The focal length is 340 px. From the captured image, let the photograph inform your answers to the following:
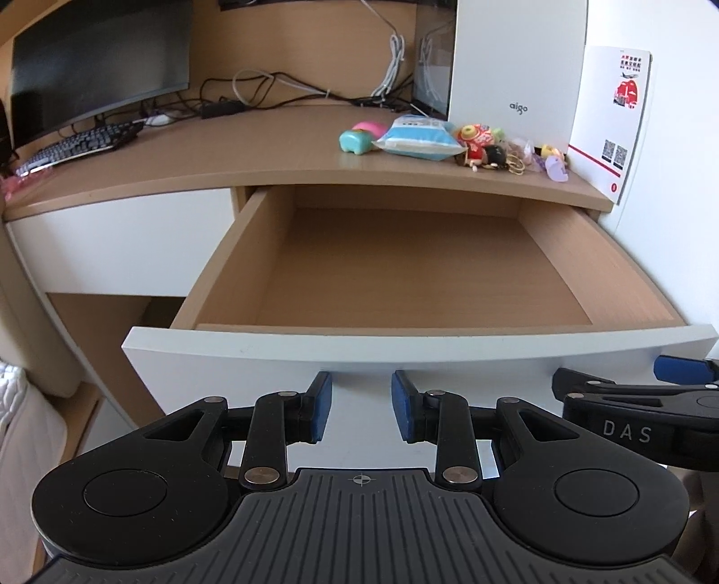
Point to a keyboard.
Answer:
[81, 144]

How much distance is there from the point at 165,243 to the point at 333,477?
407 millimetres

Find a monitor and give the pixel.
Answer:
(99, 63)

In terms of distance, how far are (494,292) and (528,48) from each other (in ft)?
1.161

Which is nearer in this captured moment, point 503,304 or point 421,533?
point 421,533

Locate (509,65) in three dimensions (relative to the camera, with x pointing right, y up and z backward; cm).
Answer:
(20.7, 32.3, -34.7)

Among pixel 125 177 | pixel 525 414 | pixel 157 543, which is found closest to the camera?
pixel 157 543

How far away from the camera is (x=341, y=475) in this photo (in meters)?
0.062

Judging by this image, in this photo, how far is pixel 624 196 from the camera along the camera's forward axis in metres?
0.309

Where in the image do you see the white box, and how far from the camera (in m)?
(517, 68), 0.347 m

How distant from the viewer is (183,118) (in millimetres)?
695

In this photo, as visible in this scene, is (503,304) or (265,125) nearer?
(503,304)

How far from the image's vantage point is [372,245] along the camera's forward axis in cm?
43.7

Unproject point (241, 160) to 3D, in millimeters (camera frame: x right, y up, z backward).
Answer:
(-138, 162, -351)

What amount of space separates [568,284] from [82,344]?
2.993 ft

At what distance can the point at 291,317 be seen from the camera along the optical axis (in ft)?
1.099

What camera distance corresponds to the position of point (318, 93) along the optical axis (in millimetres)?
731

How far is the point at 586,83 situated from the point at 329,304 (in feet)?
1.598

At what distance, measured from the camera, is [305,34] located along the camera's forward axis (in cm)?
62.6

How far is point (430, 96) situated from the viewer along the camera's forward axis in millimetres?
523
